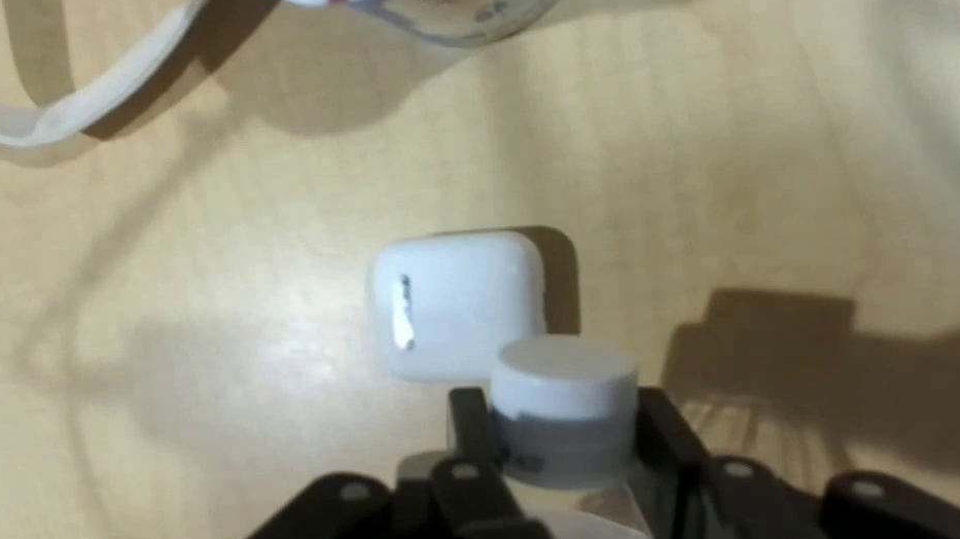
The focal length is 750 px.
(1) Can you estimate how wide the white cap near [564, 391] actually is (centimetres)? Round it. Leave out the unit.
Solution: 3
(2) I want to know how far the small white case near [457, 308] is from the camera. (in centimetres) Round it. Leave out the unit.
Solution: 22
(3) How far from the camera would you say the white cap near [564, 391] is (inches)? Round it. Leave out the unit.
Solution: 6
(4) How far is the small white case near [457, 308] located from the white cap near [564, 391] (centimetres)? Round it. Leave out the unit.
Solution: 7
